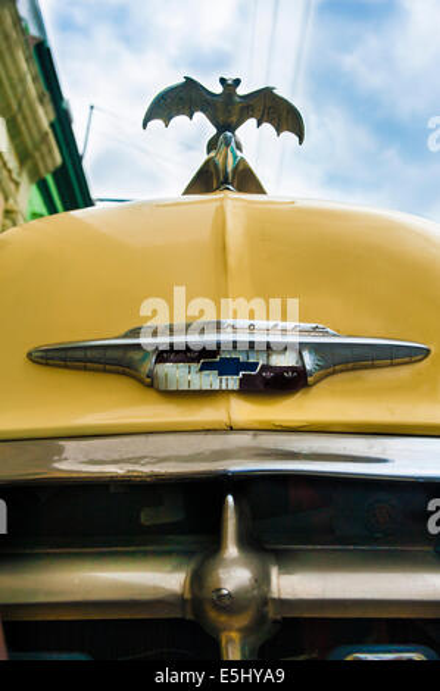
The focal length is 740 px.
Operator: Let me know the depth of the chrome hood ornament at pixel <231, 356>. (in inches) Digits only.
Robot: 32.7
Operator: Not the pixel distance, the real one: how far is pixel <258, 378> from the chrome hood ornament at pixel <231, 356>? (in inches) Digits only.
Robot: 1.5
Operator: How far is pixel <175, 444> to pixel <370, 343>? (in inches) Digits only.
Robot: 9.8
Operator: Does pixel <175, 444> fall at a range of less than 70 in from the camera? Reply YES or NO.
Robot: YES
